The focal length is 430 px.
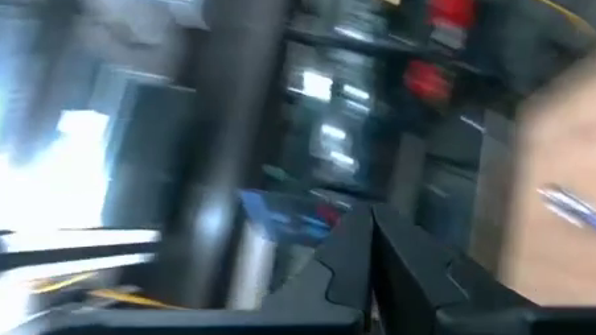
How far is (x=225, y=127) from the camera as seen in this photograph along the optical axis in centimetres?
327.8

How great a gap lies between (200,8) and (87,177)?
4.509 feet

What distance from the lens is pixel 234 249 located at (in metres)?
3.341

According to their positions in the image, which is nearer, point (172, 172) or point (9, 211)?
point (9, 211)

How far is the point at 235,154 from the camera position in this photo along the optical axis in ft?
10.798

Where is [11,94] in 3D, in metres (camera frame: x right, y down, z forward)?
(-1.610, -0.416, 2.529)

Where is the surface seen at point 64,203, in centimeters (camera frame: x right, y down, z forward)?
(-140.8, 21.6, 272.6)

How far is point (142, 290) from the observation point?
343.6 cm

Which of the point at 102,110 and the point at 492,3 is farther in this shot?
the point at 492,3

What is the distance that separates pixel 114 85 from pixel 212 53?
2.360 feet

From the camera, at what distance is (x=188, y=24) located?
3106 mm

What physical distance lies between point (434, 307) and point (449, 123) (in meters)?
3.219

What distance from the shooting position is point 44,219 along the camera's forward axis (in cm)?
255.0

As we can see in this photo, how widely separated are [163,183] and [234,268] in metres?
0.834

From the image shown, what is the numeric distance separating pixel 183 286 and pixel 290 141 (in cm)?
137.9

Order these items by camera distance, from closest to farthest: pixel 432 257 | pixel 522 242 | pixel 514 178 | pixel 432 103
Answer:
1. pixel 432 257
2. pixel 522 242
3. pixel 514 178
4. pixel 432 103

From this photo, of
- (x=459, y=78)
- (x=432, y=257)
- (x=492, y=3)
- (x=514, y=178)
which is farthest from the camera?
(x=492, y=3)

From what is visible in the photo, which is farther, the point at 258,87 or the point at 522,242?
the point at 258,87

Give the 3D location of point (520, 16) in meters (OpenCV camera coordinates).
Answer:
(1.862, -1.268, 3.403)

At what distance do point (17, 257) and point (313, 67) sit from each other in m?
2.208

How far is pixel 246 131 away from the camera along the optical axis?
3.268 m

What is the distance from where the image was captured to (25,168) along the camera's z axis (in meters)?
2.649

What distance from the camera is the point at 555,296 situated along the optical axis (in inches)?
20.32
